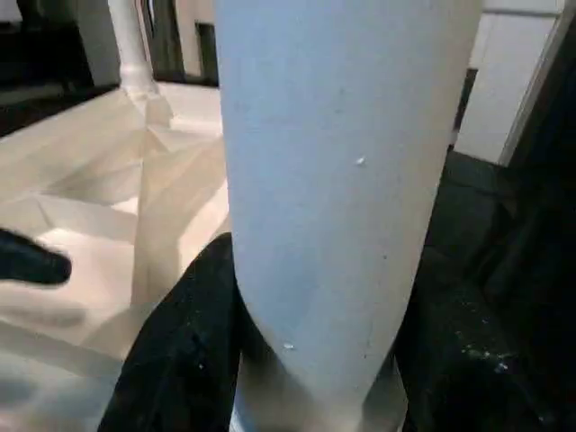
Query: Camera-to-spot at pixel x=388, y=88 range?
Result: The depth is 5 cm.
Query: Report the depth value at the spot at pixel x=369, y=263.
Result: Its depth is about 6 cm.
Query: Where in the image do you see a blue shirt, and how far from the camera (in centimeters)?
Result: I can't answer that: there isn't a blue shirt in the photo.
